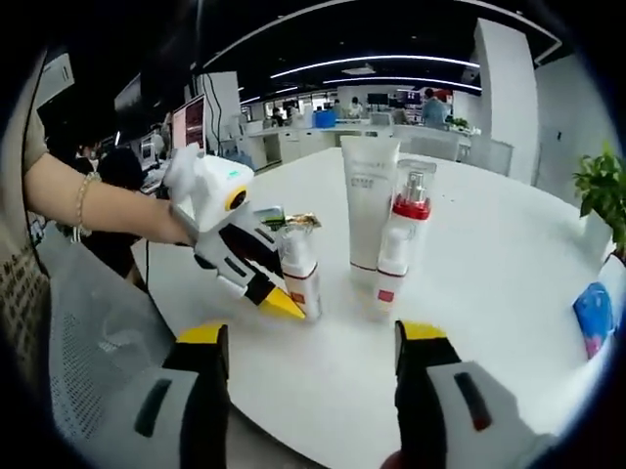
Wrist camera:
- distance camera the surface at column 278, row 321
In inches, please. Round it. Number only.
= 9
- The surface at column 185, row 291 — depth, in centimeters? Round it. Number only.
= 28
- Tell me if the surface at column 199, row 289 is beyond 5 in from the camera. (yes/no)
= Yes
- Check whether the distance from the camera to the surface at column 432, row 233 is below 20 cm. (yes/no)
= No
